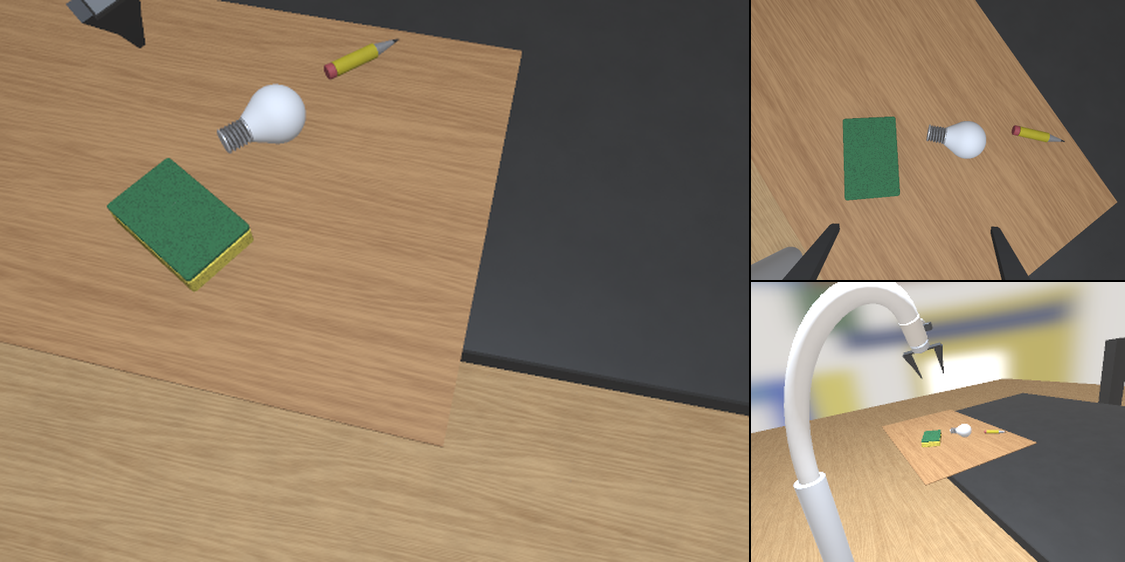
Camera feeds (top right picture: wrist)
Please tell me the depth of the marker seen at (x=1034, y=134) as seen from the camera.
1) 0.44 metres 2) 0.77 metres 3) 0.25 metres
1)
In this picture, how far from the camera is the spot at (x=1073, y=97)?
1) 0.74 metres 2) 1.77 metres 3) 1.14 metres 4) 0.48 metres
4)
Compute the depth of the sponge seen at (x=870, y=158) in camera coordinates.
1) 0.38 metres 2) 0.20 metres
1)
Find the distance between the bulb seen at (x=960, y=138) and the camera.
1) 0.62 metres 2) 0.38 metres 3) 1.64 metres 4) 1.01 metres
2)
Distance of the spot at (x=774, y=190) from the lens?
1) 0.26 metres 2) 0.38 metres
2)
How much distance lies between the bulb seen at (x=960, y=138) and the sponge seen at (x=870, y=158), point to point?
1) 0.23 metres 2) 0.13 metres
2)
